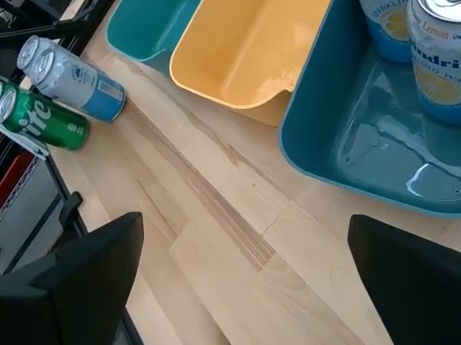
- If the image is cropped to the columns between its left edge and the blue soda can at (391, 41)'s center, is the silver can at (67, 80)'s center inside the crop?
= yes
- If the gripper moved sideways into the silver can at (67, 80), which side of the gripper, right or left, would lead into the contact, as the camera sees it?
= left
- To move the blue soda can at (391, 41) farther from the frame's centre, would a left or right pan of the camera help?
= left
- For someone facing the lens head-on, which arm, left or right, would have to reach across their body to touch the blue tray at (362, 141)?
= right
